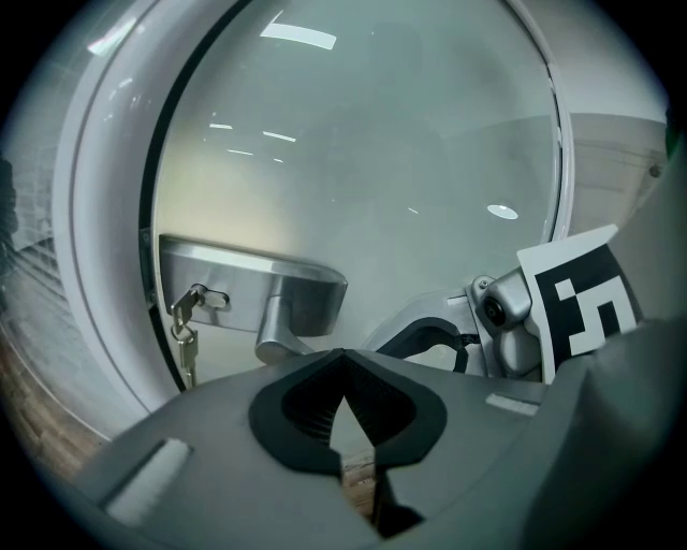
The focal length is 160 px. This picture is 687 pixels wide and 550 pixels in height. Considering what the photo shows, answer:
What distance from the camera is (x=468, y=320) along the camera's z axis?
94mm

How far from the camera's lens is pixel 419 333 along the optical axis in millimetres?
114

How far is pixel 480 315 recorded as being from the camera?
88 millimetres

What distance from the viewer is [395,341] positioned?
114 millimetres

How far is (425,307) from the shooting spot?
0.375 feet

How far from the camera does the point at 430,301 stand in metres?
0.12

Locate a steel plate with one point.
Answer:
(214, 285)

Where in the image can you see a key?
(184, 321)

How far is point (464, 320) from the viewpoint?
96 millimetres

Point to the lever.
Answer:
(282, 329)
